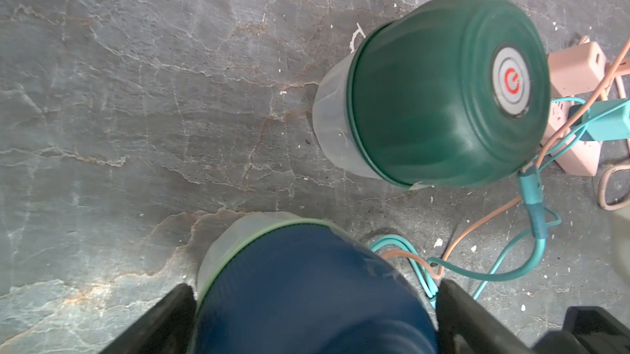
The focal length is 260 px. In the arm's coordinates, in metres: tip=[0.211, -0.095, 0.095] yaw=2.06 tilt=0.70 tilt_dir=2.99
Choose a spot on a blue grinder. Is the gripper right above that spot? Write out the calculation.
Blue grinder: pixel (305, 334)
Where the gripper would land: (314, 299)
Error right in the picture ≈ -0.016 m
Error up in the picture ≈ 0.005 m, after correcting for the viewing angle (in raw pixels, the point is below the landing spot)
Picture right, in the arm's axes = (cos(yaw), sin(yaw)) = (cos(2.06), sin(2.06)) = (-0.470, 0.883)
Picture up, in the arm's axes = (-sin(yaw), cos(yaw)) = (-0.883, -0.470)
Move = error right × picture right + error up × picture up = -0.016 × (-0.470, 0.883) + 0.005 × (-0.883, -0.470) = (0.003, -0.016) m
New position = tip + move = (0.211, -0.095) + (0.003, -0.016) = (0.214, -0.111) m
Length of the move = √(0.003² + (-0.016)²) = 0.016 m
Lined up (within 0.02 m)? 0.016 < 0.02, so yes
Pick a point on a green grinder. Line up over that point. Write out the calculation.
Green grinder: pixel (443, 90)
Where the gripper would land: (314, 299)
Error right in the picture ≈ 0.043 m
Error up in the picture ≈ 0.071 m
Picture right, in the arm's axes = (cos(yaw), sin(yaw)) = (cos(2.06), sin(2.06)) = (-0.470, 0.883)
Picture up, in the arm's axes = (-sin(yaw), cos(yaw)) = (-0.883, -0.470)
Move = error right × picture right + error up × picture up = 0.043 × (-0.470, 0.883) + 0.071 × (-0.883, -0.470) = (-0.083, 0.005) m
New position = tip + move = (0.211, -0.095) + (-0.083, 0.005) = (0.128, -0.090) m
Length of the move = √((-0.083)² + 0.005²) = 0.083 m
Lined up already (within 0.02 m)? 0.083 ≥ 0.02, so no
